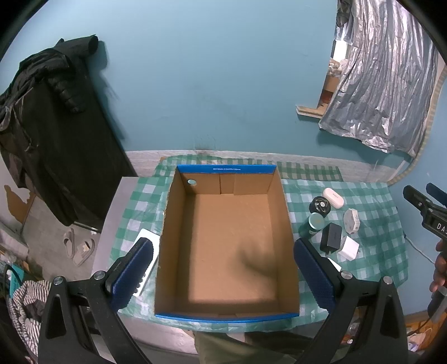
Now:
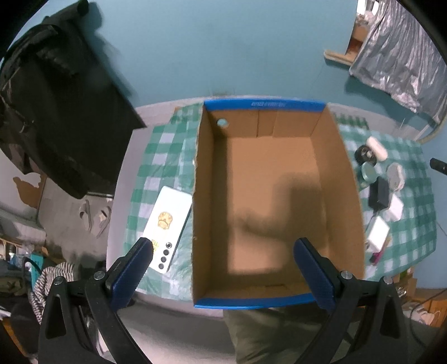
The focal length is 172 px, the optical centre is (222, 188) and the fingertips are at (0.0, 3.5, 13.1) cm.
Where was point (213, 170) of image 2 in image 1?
[182, 220]
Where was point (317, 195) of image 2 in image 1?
[268, 244]
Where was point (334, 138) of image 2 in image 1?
[281, 197]
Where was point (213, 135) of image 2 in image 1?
[185, 191]
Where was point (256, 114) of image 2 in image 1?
[217, 176]
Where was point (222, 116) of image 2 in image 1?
[191, 177]
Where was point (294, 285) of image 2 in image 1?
[242, 314]
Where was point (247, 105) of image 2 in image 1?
[209, 169]
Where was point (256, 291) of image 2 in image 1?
[208, 315]
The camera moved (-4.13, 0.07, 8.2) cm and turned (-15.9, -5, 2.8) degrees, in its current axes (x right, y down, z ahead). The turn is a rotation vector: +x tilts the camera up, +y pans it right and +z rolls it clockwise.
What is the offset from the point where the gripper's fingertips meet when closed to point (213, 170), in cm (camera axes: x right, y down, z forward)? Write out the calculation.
In image 1: (182, 220)
Lens distortion: small
With the camera's turn undone = (182, 220) rotated by (15.9, 5, -2.8) degrees = (198, 173)
Shift in x = 198 − 213 = -15 px
Pixels from centre = 198 − 222 = -24 px
Depth = (focal length × move right − pixels from centre × move ahead) ÷ shift = (172 × (-4.13) − (-24) × 8.2) ÷ (-15) = (-710.36 − (-196.8)) ÷ (-15) = -513.56 ÷ (-15) = 34.2 cm
Right of the camera = (x − centre x) × depth ÷ focal length = (213 − 222) × 34.2 ÷ 172 = -1.8 cm
Down from the camera = (y − centre y) × depth ÷ focal length = (170 − 188) × 34.2 ÷ 172 = -3.6 cm
From the fingertips = (right, down, depth) − fingertips = (-1.8, -3.6, 34.2) − (0.0, 3.5, 13.1) = (-1.8, -7.1, 21.1) cm
Is that point where the fingertips would close? no
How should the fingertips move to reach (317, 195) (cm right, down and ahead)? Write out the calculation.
In image 1: (268, 244)
Lens distortion: too large to triangulate
Estimated depth ≈ 29.4 cm
Right of the camera ≈ 18.2 cm
Down from the camera ≈ 1.3 cm
From the fingertips = (right, down, depth) − fingertips = (18.2, 1.3, 29.4) − (0.0, 3.5, 13.1) = (18.2, -2.2, 16.3) cm
Is that point where the fingertips would close? no
